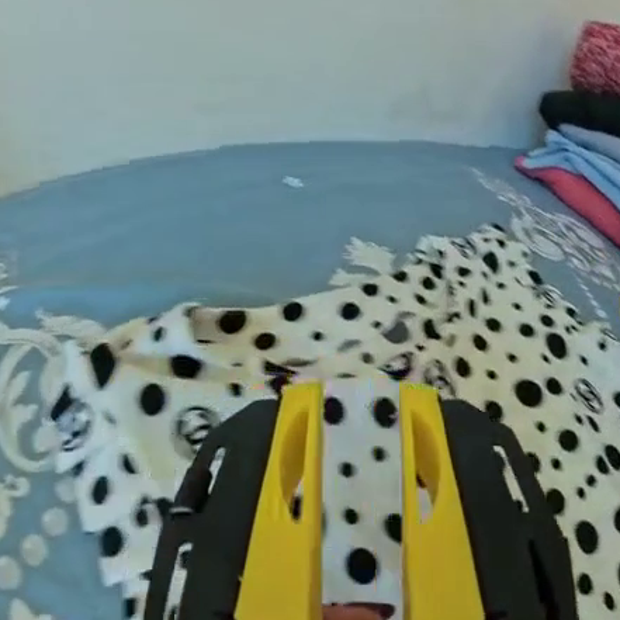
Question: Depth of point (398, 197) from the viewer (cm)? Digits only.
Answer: 53.2

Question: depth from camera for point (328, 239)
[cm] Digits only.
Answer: 42.9

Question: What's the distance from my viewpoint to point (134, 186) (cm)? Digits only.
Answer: 46.8

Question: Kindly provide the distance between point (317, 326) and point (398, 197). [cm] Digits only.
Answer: 29.0

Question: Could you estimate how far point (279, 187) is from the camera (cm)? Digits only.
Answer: 49.7

